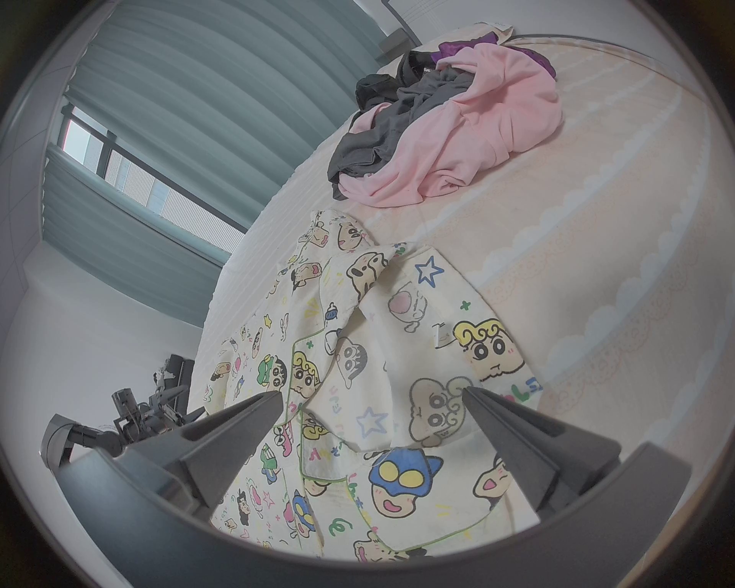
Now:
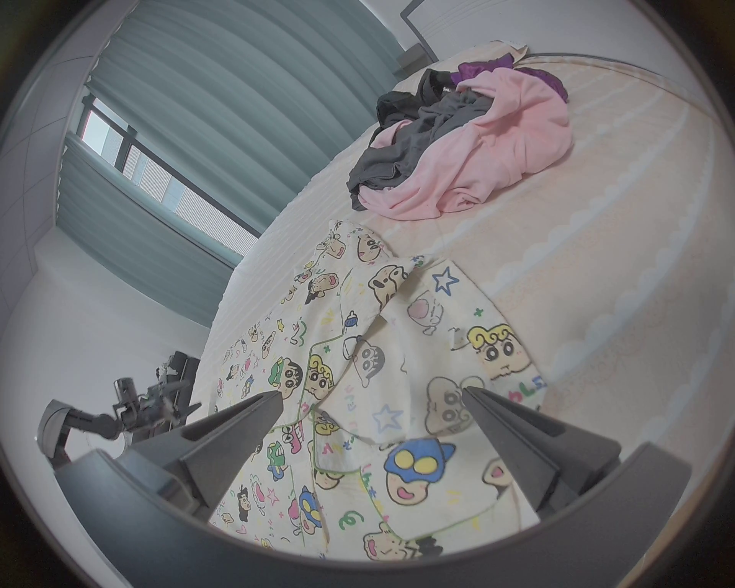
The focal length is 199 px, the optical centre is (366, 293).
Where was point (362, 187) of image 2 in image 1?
[342, 175]
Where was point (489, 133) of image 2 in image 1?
[471, 110]
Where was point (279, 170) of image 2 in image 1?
[262, 164]
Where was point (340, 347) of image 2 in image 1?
[322, 342]
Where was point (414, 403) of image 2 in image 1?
[397, 407]
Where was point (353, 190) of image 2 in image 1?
[333, 179]
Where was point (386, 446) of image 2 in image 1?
[371, 454]
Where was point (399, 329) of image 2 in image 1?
[378, 326]
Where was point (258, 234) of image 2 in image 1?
[245, 230]
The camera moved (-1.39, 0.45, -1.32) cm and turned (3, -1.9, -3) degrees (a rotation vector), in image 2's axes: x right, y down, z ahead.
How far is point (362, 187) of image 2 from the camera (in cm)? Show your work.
Same point in image 1: (342, 175)
Lens distortion: too large to triangulate
Estimated depth ≈ 33.6 cm
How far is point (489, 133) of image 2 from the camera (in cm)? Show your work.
Same point in image 1: (471, 110)
Lens distortion: too large to triangulate
Estimated depth ≈ 15.8 cm
